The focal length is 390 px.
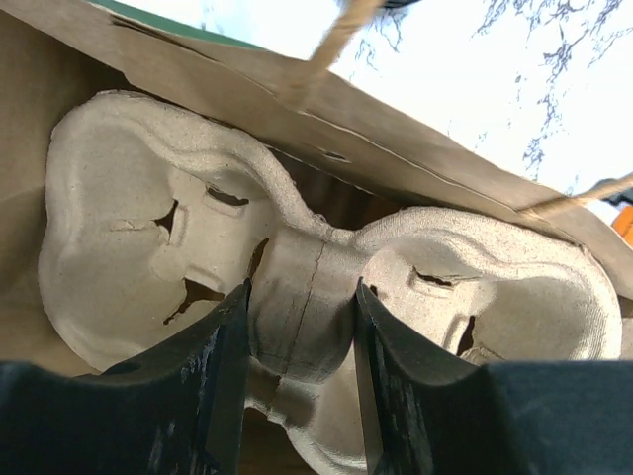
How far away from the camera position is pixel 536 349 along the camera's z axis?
14.8 centimetres

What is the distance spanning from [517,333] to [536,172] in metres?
0.30

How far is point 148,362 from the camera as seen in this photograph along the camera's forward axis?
0.08 meters

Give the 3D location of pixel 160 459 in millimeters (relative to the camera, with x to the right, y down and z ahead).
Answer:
(-25, 35, 61)

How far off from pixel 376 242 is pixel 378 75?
265 millimetres

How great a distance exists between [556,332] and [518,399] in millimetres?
134

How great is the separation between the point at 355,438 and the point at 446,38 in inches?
13.02

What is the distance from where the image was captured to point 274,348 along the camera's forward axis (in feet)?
0.42

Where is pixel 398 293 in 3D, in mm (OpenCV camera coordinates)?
(32, 22, 157)

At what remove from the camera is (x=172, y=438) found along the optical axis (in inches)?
2.40

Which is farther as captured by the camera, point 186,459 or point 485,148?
point 485,148

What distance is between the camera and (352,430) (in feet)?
0.45

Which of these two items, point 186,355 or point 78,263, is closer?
point 186,355

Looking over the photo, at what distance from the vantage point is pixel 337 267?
0.12 m

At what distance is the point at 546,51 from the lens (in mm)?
356

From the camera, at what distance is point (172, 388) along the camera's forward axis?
0.06 m

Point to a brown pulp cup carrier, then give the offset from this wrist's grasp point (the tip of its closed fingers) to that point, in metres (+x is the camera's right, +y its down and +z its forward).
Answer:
(148, 229), offset (-0.065, -0.024, 0.012)
